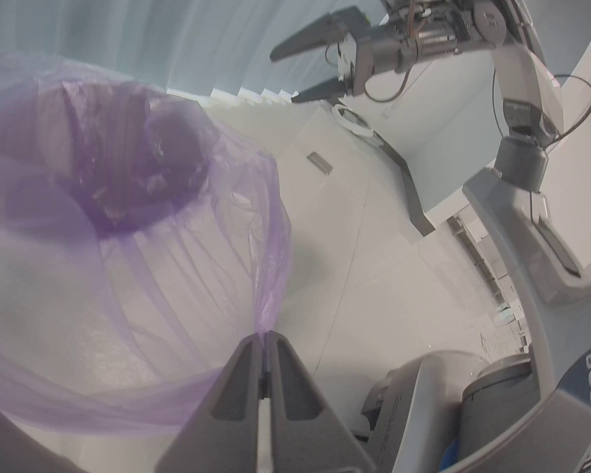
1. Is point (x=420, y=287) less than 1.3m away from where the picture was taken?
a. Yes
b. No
a. Yes
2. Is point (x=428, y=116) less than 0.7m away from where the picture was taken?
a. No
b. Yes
a. No
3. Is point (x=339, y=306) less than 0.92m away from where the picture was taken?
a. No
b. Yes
b. Yes
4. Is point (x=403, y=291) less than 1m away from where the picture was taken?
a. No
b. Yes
b. Yes
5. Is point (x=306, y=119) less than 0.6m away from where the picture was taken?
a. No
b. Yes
a. No
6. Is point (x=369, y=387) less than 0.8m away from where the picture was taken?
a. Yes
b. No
a. Yes
